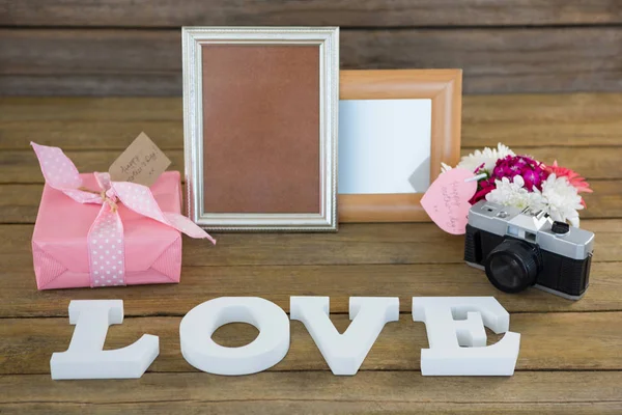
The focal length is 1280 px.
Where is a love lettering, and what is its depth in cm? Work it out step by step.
Location: (274, 334)
Edge pixels: (54, 355), (518, 334)
Span in the image = √((518 - 54)² + (355 - 334)²) = 464 px
Actual span ≈ 38.9 cm
Distance = focal length · actual span / span in the image = 1280 · 38.9 / 464 = 107.3 cm
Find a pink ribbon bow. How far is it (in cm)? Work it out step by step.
Location: (109, 213)
Edge pixels: (30, 144), (215, 242)
Span in the image = √((215 - 30)² + (242 - 144)²) = 209 px
Actual span ≈ 19.1 cm
Distance = focal length · actual span / span in the image = 1280 · 19.1 / 209 = 117.0 cm
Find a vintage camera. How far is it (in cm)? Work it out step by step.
Location: (528, 250)
Edge pixels: (467, 228), (589, 272)
Span in the image = √((589 - 467)² + (272 - 228)²) = 130 px
Actual span ≈ 11.5 cm
Distance = focal length · actual span / span in the image = 1280 · 11.5 / 130 = 113.2 cm
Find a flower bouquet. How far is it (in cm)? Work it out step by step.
Location: (526, 183)
Edge pixels: (443, 164), (585, 203)
Span in the image = √((585 - 443)² + (203 - 164)²) = 147 px
Actual span ≈ 13.6 cm
Distance = focal length · actual span / span in the image = 1280 · 13.6 / 147 = 118.4 cm
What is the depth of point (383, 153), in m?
1.271
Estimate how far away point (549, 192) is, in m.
1.171
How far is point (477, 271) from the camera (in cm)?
119.5
